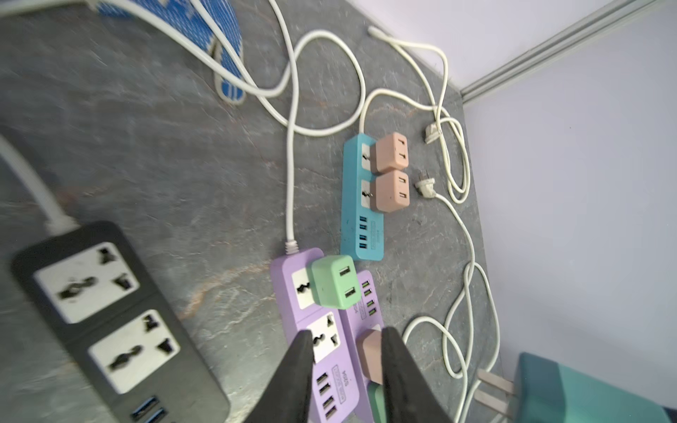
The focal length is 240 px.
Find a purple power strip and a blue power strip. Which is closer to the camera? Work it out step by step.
Purple power strip: pixel (302, 313), depth ≈ 22.7 cm
Blue power strip: pixel (360, 221), depth ≈ 29.6 cm
Compare the depths: 22.7 < 29.6
Closer to the camera: purple power strip
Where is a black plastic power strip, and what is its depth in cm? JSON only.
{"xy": [128, 342], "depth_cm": 15.2}
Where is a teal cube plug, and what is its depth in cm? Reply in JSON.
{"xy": [335, 285], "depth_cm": 20.3}
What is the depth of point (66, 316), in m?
0.138
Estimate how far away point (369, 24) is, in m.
0.440
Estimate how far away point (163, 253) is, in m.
0.194
